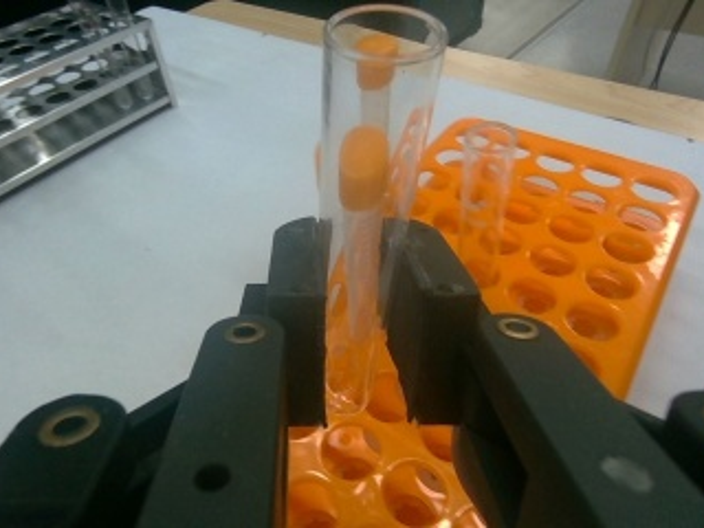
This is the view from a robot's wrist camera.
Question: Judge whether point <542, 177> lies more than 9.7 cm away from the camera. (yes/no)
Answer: yes

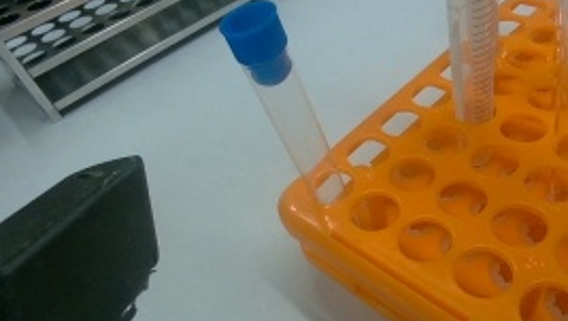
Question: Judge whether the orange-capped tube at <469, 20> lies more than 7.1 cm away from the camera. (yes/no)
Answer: yes

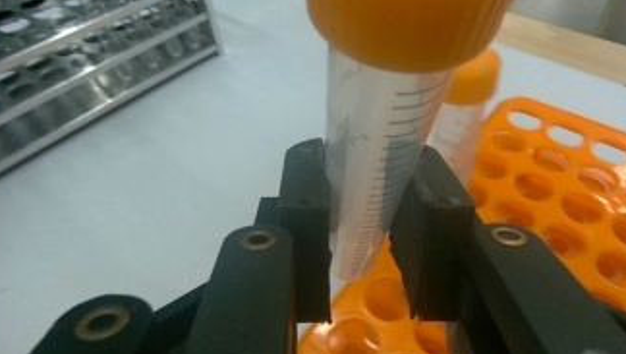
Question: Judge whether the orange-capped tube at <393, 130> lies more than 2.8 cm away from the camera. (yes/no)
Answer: yes

